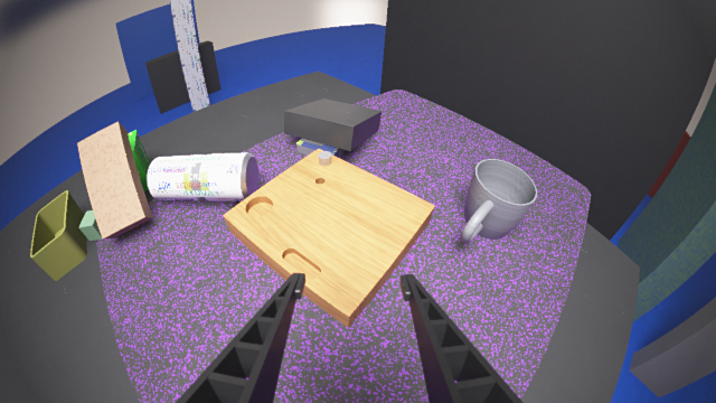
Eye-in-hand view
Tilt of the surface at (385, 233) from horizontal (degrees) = 0
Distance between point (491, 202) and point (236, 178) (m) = 0.249
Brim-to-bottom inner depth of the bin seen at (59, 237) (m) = 0.045
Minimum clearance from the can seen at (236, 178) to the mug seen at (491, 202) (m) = 0.214
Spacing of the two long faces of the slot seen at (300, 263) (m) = 0.014
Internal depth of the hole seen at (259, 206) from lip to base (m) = 0.009
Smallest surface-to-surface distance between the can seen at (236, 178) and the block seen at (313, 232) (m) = 0.007
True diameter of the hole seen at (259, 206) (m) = 0.028
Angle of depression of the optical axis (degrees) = 45
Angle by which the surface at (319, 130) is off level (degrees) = 77
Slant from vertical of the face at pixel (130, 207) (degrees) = 45
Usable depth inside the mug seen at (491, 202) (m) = 0.052
